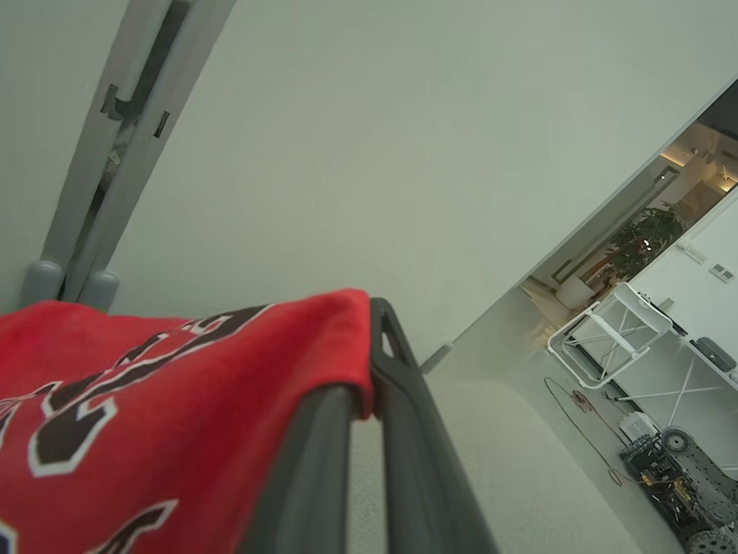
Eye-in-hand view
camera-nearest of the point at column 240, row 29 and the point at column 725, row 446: point at column 240, row 29
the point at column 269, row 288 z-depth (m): 0.719
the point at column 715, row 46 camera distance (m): 0.774
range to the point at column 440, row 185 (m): 0.719
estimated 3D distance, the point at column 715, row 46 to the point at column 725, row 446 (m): 3.161
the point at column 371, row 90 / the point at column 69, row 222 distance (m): 0.454
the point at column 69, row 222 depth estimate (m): 0.481
